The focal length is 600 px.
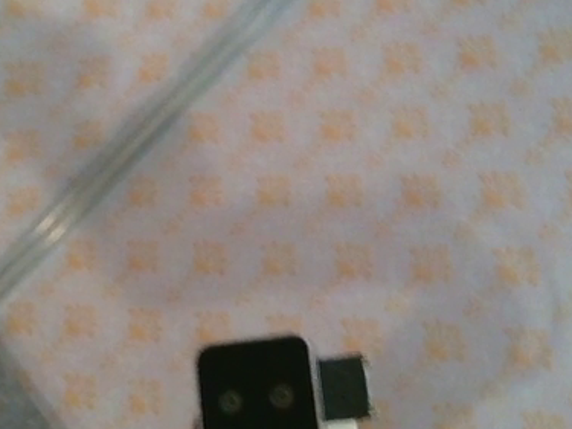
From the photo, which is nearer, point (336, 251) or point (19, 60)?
point (19, 60)

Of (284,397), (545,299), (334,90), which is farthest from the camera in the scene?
(334,90)

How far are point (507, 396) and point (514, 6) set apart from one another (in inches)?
19.40

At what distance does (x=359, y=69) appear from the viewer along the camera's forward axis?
83.4cm

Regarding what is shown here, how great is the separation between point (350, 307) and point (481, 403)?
0.595 ft

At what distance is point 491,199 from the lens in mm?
747

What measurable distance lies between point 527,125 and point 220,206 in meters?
0.397

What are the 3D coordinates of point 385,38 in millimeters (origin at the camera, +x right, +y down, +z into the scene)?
(132, -237, 839)

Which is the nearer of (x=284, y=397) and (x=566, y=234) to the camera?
(x=284, y=397)

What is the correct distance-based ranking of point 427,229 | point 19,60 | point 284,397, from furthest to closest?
point 427,229, point 19,60, point 284,397

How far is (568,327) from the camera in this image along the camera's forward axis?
0.689 m

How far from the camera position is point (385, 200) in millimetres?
771

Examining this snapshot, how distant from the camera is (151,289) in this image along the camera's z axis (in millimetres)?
792

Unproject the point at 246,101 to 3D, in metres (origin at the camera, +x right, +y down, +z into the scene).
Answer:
(-0.057, -0.157, 0.849)

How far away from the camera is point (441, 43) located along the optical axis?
2.696ft

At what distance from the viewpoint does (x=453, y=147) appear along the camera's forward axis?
776 millimetres

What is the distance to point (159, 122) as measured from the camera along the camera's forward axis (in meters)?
0.839

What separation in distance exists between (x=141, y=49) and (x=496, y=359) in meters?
0.571

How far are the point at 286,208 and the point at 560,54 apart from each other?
1.280ft

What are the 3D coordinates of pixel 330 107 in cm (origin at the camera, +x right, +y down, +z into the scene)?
(5.8, -14.3, 82.5)

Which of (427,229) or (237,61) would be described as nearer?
(427,229)

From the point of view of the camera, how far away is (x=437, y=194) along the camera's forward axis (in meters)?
0.762

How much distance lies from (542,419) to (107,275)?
22.14 inches
